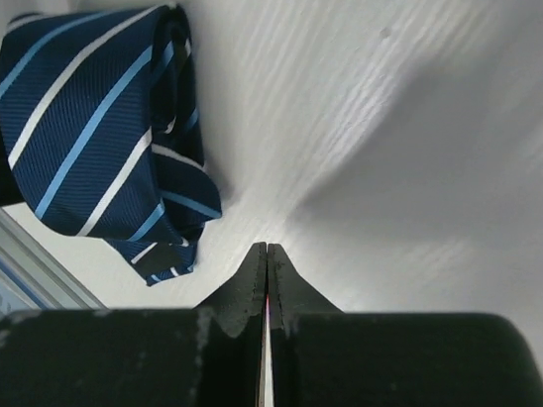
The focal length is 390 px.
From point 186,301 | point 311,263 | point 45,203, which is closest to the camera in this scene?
point 45,203

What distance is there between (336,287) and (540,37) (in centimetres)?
12.2

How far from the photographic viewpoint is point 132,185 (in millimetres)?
142

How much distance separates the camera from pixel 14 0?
0.641ft

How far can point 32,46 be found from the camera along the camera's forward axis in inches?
5.40

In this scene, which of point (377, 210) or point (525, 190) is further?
point (377, 210)

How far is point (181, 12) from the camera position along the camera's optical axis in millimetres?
150

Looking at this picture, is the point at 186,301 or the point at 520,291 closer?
the point at 520,291

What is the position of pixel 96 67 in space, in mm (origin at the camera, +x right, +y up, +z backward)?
(-61, 48, -132)

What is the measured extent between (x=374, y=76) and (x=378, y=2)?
0.02 m

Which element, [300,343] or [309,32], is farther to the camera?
[309,32]

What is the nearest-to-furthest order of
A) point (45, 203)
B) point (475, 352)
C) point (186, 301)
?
point (475, 352) < point (45, 203) < point (186, 301)

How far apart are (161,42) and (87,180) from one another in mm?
59

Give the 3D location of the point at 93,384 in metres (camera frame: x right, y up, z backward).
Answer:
(-0.018, -0.019, -0.038)

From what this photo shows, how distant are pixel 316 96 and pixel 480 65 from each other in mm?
55

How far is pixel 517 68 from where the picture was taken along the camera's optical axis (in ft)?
0.38

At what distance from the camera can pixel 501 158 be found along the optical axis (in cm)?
12.7

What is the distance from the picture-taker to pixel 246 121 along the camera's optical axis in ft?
0.53

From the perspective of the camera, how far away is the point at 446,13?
0.12 m

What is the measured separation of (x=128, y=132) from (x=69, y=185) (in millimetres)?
34

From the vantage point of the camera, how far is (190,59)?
0.520 ft

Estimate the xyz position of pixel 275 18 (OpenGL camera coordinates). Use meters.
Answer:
(0.002, 0.069, -0.141)

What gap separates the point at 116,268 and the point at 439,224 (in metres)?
0.21
